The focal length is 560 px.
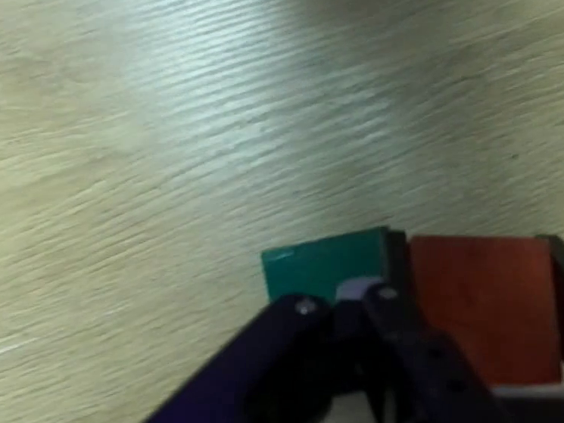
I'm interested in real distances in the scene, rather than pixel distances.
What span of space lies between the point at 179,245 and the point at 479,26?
0.606ft

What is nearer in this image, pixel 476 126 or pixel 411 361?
pixel 411 361

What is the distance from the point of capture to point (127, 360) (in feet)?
0.87

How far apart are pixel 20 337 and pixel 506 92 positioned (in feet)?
0.85

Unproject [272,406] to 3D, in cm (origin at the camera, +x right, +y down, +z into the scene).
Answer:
(-0.2, 3.7, 10.5)

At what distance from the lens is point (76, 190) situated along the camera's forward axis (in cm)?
27.6

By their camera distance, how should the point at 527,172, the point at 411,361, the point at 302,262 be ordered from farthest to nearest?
the point at 527,172 > the point at 302,262 > the point at 411,361

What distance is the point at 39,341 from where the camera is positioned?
0.27 meters

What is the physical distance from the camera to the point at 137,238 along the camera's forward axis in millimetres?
272

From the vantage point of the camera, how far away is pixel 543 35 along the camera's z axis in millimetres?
271

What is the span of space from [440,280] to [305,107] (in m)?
0.14

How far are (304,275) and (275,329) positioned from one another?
0.10 meters

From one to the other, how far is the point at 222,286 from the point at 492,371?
154 mm

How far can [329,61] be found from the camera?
276 millimetres

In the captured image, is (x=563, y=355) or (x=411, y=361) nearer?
(x=411, y=361)

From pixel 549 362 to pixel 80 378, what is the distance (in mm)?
209

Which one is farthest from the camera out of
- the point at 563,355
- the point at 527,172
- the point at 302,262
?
the point at 527,172

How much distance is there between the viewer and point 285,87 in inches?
10.87

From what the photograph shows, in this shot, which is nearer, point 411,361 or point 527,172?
point 411,361

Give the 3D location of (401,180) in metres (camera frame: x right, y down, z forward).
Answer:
(0.059, -0.015, 0.267)

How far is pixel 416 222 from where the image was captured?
0.26 metres

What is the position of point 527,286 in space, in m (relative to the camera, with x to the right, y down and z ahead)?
(0.067, 0.021, 0.145)

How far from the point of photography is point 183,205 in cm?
27.2
